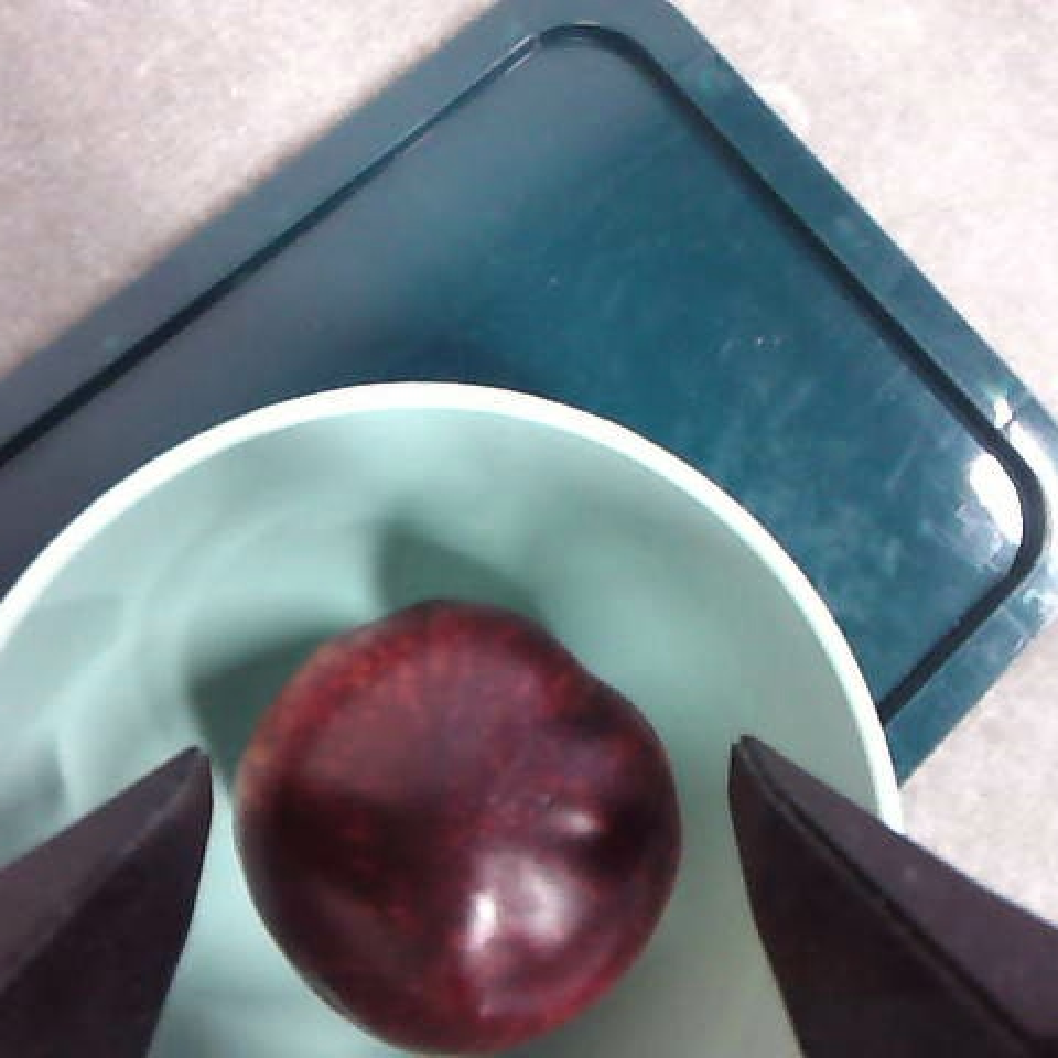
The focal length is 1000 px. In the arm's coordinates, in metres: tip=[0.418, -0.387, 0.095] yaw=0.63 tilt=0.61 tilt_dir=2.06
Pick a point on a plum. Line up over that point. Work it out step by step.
Plum: at (459, 829)
Going straight down, the gripper lands at: (483, 770)
Offset right in the image ≈ -0.003 m
Offset up in the image ≈ -0.007 m
Image right, in the arm's axes = (cos(yaw), sin(yaw)) = (cos(0.63), sin(0.63)) = (0.808, 0.589)
Image up, in the arm's axes = (-sin(yaw), cos(yaw)) = (-0.589, 0.808)
Move = offset right * image right + offset up * image up = -0.003 * (0.808, 0.589) + (-0.007) * (-0.589, 0.808) = (0.002, -0.007) m
New position = tip + move = (0.418, -0.387) + (0.002, -0.007) = (0.420, -0.394) m
Distance to move = sqrt(0.002^2 + (-0.007)^2) = 0.007 m
Lined up to begin with (within 0.02 m)? 0.007 < 0.02, so yes
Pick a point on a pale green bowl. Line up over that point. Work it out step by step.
Pale green bowl: at (417, 474)
Going straight down, the gripper lands at: (483, 770)
Offset right in the image ≈ -0.008 m
Offset up in the image ≈ 0.044 m
Image right, in the arm's axes = (cos(yaw), sin(yaw)) = (cos(0.63), sin(0.63)) = (0.808, 0.589)
Image up, in the arm's axes = (-sin(yaw), cos(yaw)) = (-0.589, 0.808)
Move = offset right * image right + offset up * image up = -0.008 * (0.808, 0.589) + 0.044 * (-0.589, 0.808) = (-0.032, 0.031) m
New position = tip + move = (0.418, -0.387) + (-0.032, 0.031) = (0.386, -0.356) m
Distance to move = sqrt((-0.032)^2 + 0.031^2) = 0.045 m
Lined up to begin with (within 0.02 m)? 0.045 >= 0.02, so no
